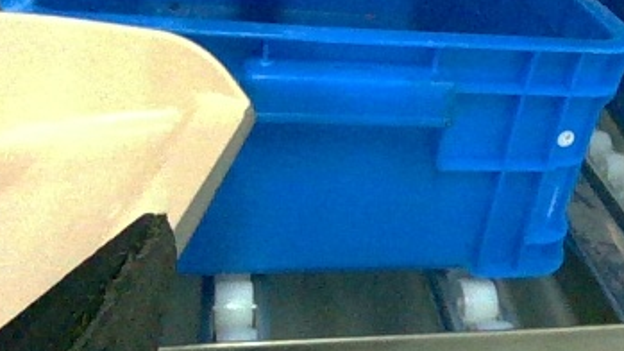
**Give the pixel coordinates of a large blue crate. Answer in JSON.**
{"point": [340, 47]}

**Locate any white rollers with one point. Answer in JSON.**
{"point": [233, 305]}

**How far do the fingertips need to slide left or right to match up with the tray at column 18, row 154? Give it in cm. Answer in JSON. Use signs: + is left.**
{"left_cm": 15.3}

